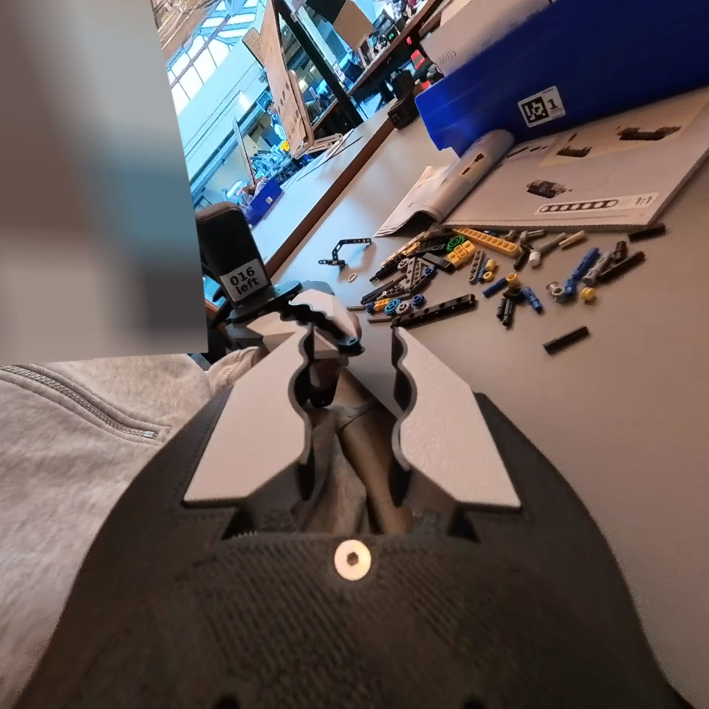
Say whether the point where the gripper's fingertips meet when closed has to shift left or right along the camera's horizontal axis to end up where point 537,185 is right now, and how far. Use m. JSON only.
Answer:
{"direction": "right", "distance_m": 0.168}

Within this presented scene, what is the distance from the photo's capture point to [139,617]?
4.4 centimetres

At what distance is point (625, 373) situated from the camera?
151 mm

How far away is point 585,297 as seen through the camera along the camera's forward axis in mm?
183

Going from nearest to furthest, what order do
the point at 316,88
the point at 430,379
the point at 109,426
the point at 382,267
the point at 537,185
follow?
the point at 430,379 → the point at 109,426 → the point at 537,185 → the point at 382,267 → the point at 316,88

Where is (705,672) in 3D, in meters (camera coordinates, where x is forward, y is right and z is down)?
(0.093, 0.110, 0.099)

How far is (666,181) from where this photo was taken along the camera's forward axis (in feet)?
0.620

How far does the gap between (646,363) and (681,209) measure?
0.359 ft

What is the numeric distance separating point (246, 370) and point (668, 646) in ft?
1.111

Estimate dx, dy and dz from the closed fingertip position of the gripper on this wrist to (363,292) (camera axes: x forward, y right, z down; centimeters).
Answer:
(25.1, 1.3, -6.9)

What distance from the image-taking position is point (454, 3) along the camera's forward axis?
0.301 meters

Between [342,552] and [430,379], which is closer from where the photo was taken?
[342,552]

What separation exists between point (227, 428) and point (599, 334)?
7.83 inches

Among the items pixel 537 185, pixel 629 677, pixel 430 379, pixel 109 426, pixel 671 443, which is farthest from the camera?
pixel 537 185

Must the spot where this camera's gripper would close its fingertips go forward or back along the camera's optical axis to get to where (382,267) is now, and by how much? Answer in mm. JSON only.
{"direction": "forward", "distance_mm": 241}

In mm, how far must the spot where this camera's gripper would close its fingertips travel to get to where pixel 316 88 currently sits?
6126

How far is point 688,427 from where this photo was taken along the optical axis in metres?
0.125

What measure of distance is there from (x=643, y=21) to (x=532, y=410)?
0.282 m

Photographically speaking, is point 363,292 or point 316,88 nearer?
point 363,292

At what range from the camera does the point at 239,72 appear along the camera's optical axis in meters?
4.900

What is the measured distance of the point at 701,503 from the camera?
0.112 metres

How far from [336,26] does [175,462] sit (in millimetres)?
3308

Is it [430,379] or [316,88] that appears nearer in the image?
[430,379]

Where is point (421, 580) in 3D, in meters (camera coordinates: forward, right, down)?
(0.047, 0.011, 0.036)

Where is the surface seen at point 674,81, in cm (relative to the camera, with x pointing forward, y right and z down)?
(22.3, 24.0, -20.5)

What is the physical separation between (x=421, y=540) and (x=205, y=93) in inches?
275.33

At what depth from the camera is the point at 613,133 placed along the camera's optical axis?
0.809 ft
